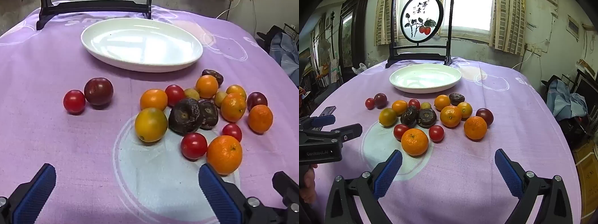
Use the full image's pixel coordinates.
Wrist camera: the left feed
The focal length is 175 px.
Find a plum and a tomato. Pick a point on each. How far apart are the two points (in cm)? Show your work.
Plum: at (99, 91), depth ~ 21.9 cm
Tomato: at (74, 101), depth ~ 21.9 cm
Offset in the image plane ~ 3.5 cm
Depth offset = 21.9 - 21.9 = 0.0 cm
Total distance = sqrt(offset in the image plane**2 + depth offset**2) = sqrt(3.5**2 + 0.0**2) = 3.5 cm
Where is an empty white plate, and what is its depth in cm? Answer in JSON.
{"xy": [142, 44], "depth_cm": 36.8}
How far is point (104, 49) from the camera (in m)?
0.341
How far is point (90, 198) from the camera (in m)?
0.158
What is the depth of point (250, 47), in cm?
43.7
